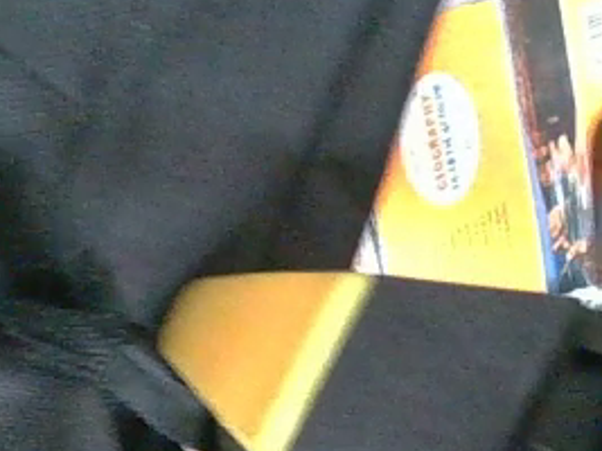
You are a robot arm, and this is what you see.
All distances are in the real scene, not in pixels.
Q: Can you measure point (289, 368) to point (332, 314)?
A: The actual distance between point (289, 368) and point (332, 314) is close to 1.1 cm.
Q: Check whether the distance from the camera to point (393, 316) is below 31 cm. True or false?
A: true
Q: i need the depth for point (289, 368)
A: The camera's distance to point (289, 368) comes out to 14.0 cm.
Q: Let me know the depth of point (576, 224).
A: By my estimate, point (576, 224) is 41.9 cm from the camera.
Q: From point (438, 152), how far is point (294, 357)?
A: Straight-line distance, point (438, 152) to point (294, 357): 21.5 cm.
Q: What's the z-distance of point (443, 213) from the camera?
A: Point (443, 213) has a depth from the camera of 34.4 cm.
